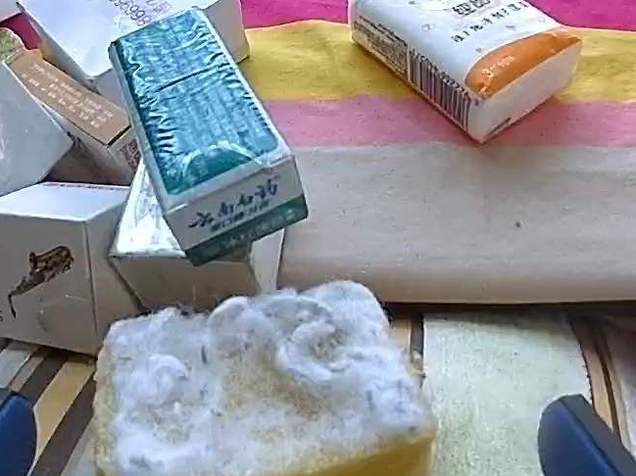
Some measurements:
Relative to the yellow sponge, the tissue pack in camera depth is farther.
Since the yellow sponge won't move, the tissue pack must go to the left in the image to meet it.
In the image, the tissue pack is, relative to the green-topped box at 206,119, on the right.
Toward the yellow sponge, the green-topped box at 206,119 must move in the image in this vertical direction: down.
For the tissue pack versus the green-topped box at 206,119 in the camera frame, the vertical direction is up.
